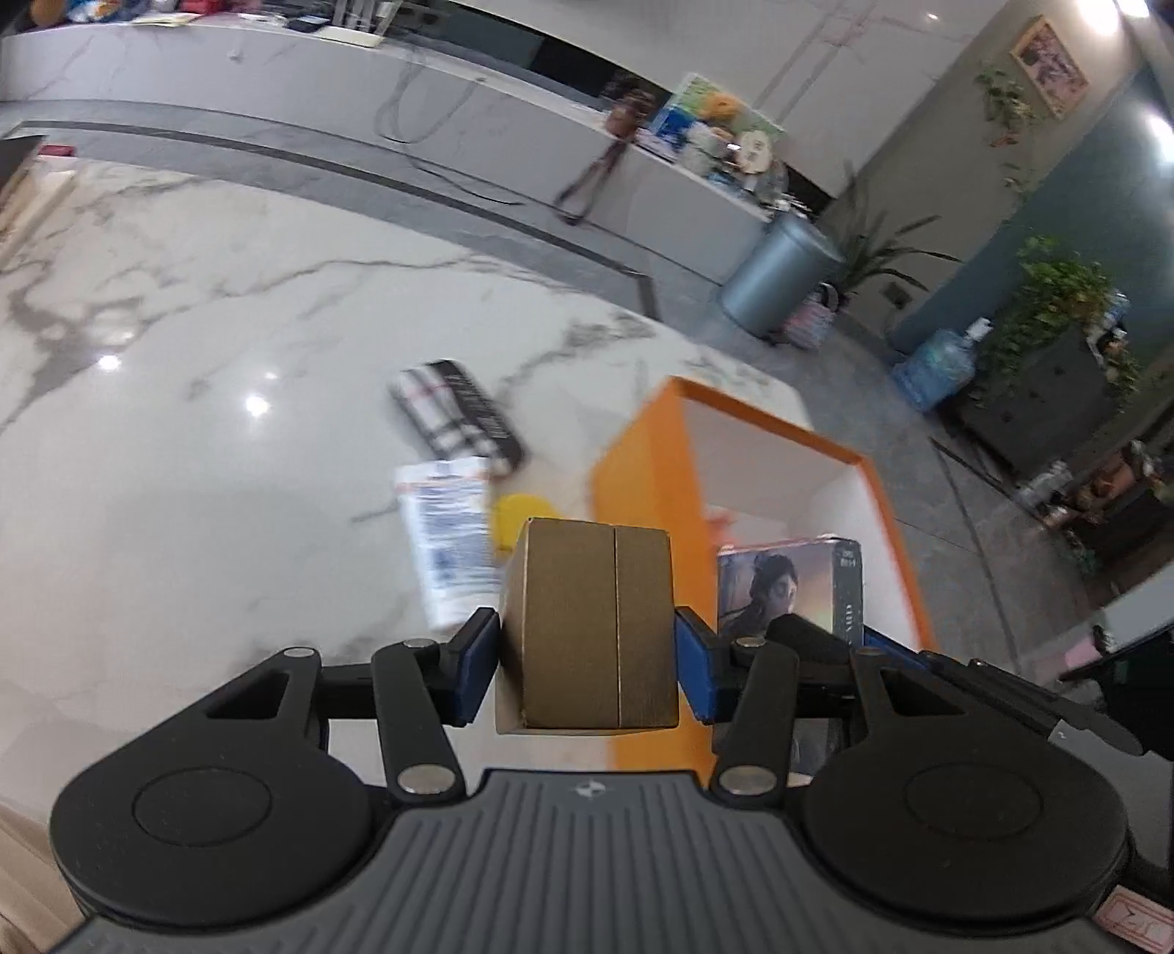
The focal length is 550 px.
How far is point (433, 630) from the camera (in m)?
0.285
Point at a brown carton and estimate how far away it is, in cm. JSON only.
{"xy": [587, 624], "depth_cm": 13.7}
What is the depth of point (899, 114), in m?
1.415
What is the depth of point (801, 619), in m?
0.169
